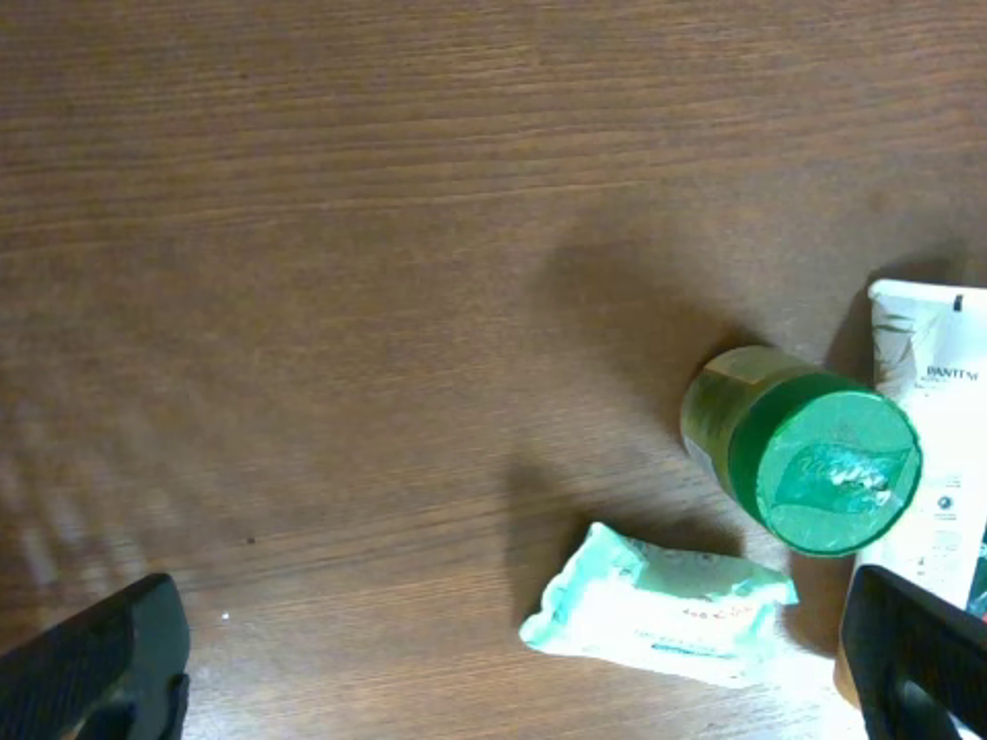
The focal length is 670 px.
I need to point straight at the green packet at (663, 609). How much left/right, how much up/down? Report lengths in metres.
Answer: 0.065 metres to the right; 0.156 metres down
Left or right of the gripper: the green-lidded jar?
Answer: right
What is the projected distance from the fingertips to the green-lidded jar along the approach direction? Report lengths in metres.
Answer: 0.133 metres
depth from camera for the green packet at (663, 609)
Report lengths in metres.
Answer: 0.300 metres
